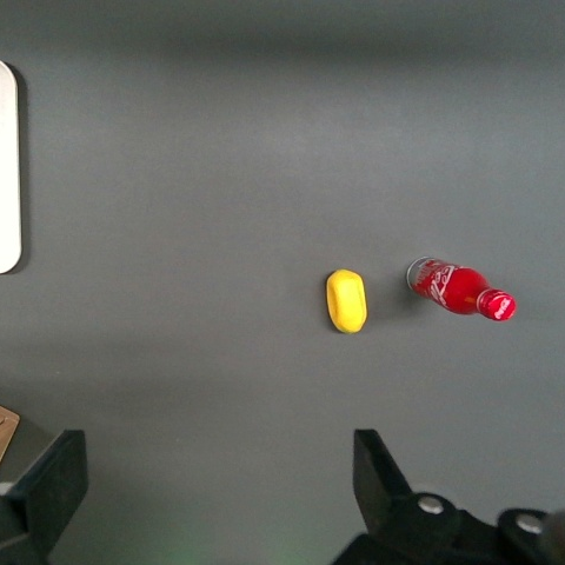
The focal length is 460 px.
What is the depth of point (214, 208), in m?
0.58
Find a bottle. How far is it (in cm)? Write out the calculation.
Position in the image: (456, 287)
Opposite edges: (451, 311), (471, 270)
Apparent span = sqrt((471 - 451)^2 + (311 - 270)^2) = 46 px
Physical span ≈ 4.8 cm
Depth = focal length * physical span / apparent span = 460 * 4.8 / 46 = 48.0 cm
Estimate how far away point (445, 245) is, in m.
0.59
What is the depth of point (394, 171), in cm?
57.3
